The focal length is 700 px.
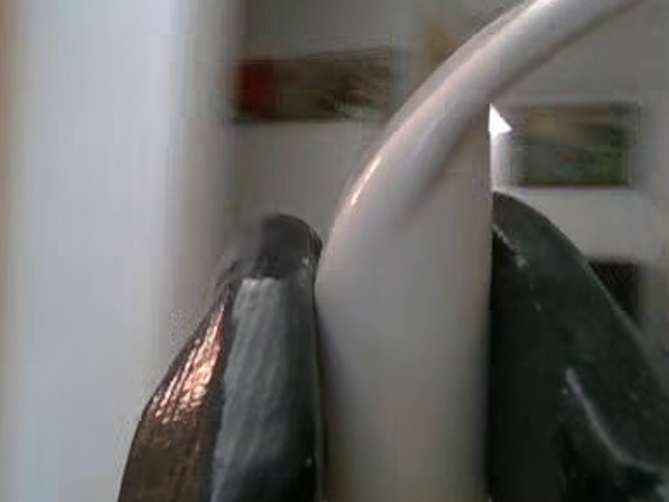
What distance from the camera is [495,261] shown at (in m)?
0.075

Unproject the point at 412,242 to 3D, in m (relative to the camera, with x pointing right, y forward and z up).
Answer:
(0.008, 0.070, 0.001)

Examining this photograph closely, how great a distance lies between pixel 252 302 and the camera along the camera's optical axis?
0.066 m

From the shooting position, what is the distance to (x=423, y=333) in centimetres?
7.2

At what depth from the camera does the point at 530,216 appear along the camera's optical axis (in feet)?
0.261

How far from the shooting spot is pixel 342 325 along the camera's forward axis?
0.238 feet

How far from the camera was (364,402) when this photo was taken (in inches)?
2.93

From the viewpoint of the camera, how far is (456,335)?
73 millimetres

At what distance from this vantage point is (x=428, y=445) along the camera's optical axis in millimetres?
76

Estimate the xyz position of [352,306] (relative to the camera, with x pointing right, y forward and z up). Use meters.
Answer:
(0.002, 0.072, -0.005)

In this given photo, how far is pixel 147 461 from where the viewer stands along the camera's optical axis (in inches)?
2.31

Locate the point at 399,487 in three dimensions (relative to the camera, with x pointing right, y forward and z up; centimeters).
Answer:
(0.7, 7.7, -2.5)
